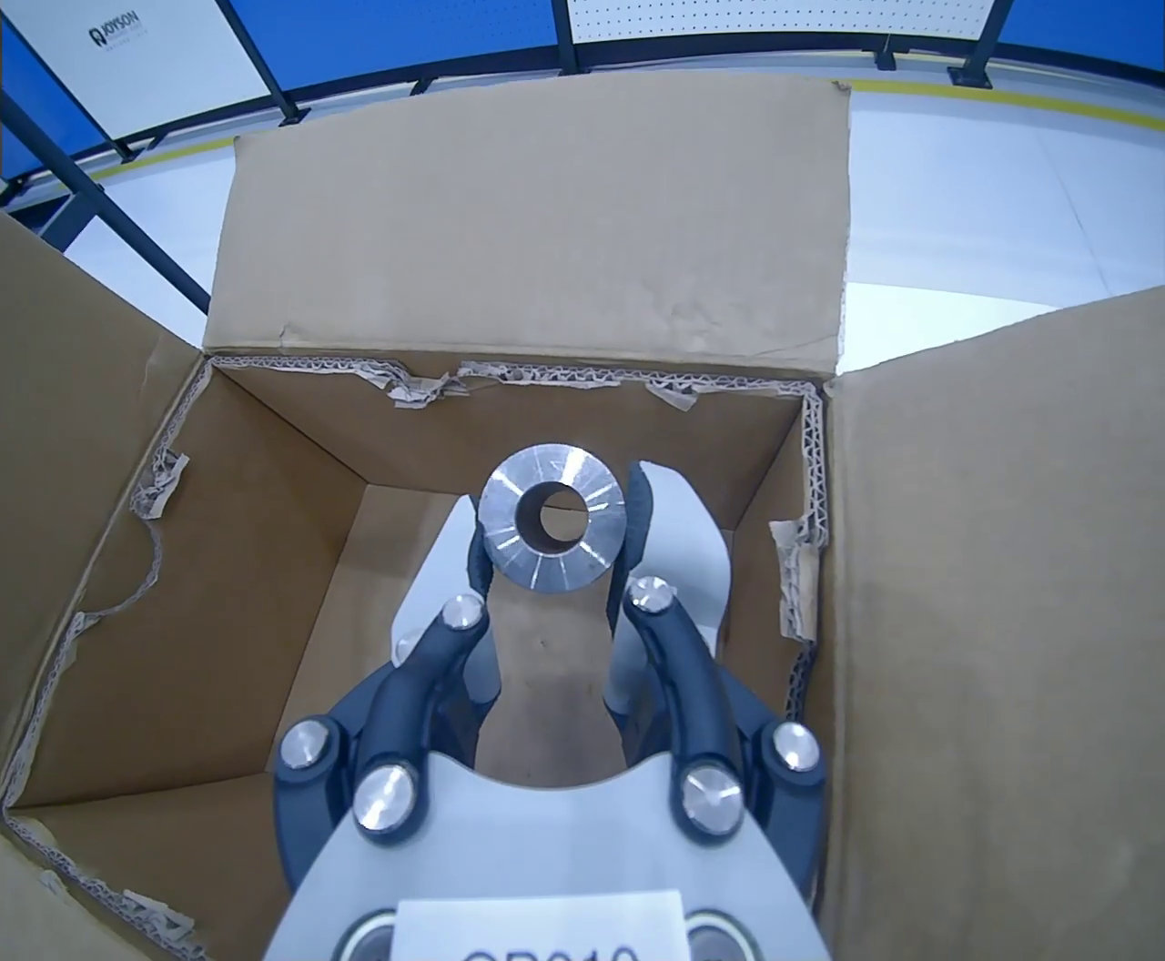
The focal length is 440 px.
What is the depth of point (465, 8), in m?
1.62
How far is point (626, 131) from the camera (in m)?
0.19
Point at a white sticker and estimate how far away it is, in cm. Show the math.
Position in the image: (541, 920)
Opposite edges: (395, 925), (687, 925)
Size in the image = 687 − 395 = 292 px
Actual size ≈ 3.5 cm
Distance = focal length × actual size ÷ size in the image = 440 × 3.5 ÷ 292 = 5.3 cm
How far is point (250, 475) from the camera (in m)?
0.27
